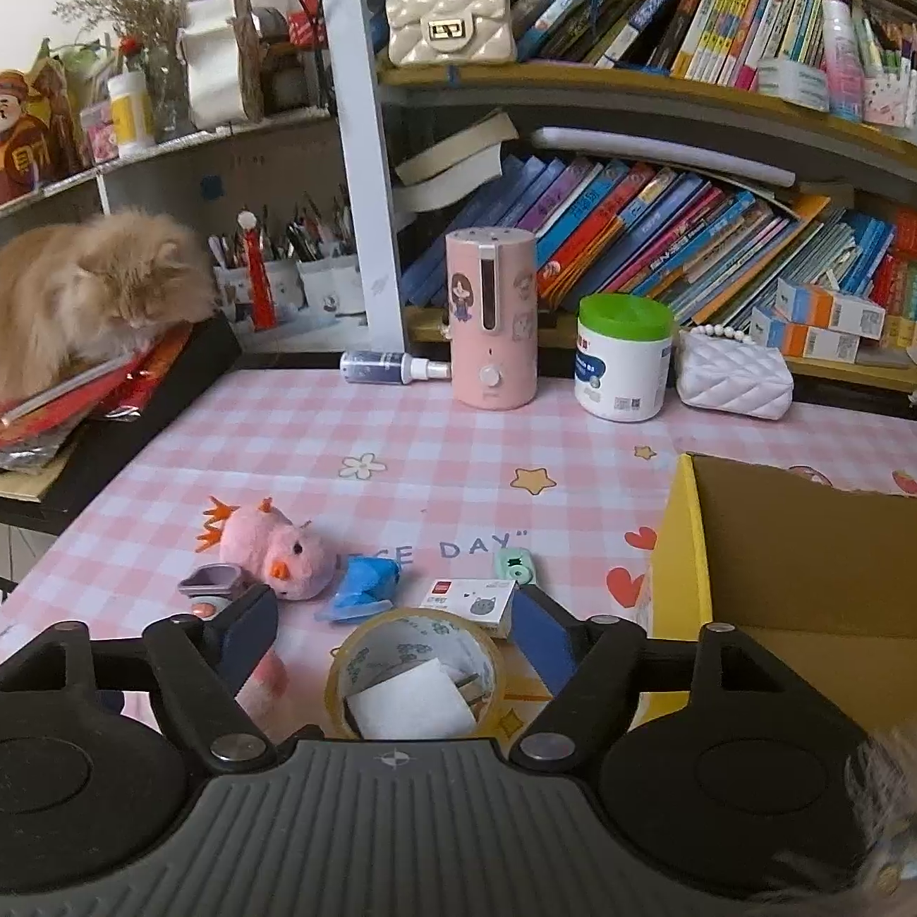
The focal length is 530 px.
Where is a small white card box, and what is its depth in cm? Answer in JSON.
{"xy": [471, 600], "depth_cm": 28.7}
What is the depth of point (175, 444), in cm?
51.8
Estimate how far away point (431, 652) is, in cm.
26.4
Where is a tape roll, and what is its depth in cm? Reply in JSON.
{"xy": [418, 678], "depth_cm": 24.7}
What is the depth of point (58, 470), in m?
0.472
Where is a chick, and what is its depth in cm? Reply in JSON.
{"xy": [281, 551], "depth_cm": 31.2}
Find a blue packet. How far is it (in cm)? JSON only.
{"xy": [365, 583], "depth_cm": 30.9}
